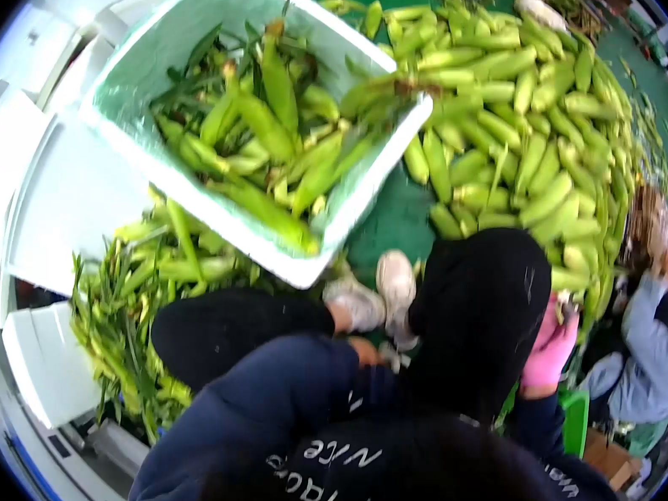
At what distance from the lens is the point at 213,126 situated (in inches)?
18.20

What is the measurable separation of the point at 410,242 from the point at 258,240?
1.499 ft

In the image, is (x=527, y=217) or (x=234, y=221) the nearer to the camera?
(x=234, y=221)

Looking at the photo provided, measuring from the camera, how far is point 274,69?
361mm

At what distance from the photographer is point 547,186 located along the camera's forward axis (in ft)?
1.537

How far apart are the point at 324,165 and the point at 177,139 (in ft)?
1.096

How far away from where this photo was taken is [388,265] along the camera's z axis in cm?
63.5

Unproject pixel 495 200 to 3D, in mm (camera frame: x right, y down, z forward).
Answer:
(425, -132, 584)

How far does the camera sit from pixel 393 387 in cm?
35.8

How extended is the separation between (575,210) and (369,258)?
0.594 m

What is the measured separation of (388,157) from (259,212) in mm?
255

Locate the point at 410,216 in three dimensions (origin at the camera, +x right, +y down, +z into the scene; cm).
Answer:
(21.3, -9.4, 70.4)

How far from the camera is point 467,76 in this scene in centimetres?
54.1

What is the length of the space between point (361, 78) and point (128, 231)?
0.655 m

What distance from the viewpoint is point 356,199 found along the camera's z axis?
1.429ft

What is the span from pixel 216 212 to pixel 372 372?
1.174ft

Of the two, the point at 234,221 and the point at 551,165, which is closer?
the point at 234,221

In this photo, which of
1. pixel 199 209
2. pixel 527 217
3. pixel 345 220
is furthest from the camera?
pixel 527 217

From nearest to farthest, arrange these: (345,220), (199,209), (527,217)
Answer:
(199,209), (345,220), (527,217)

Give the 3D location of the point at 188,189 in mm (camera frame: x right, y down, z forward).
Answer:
(-227, -94, 352)

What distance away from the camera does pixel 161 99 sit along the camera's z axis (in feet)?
1.425

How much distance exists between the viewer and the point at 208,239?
1.995 ft
